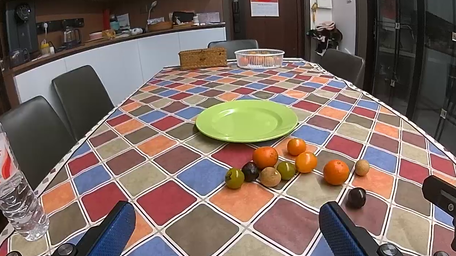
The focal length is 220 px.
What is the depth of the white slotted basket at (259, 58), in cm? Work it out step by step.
Physical size ≈ 24.3 cm
Edge pixels: (235, 58), (283, 59)
Size in the image = √((283 - 235)² + (59 - 58)²) = 48 px
Depth = focal length × physical size / size in the image = 220 × 24.3 / 48 = 111.4 cm
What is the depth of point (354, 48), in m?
1.797
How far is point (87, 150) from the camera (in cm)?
44.3
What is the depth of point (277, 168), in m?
0.318
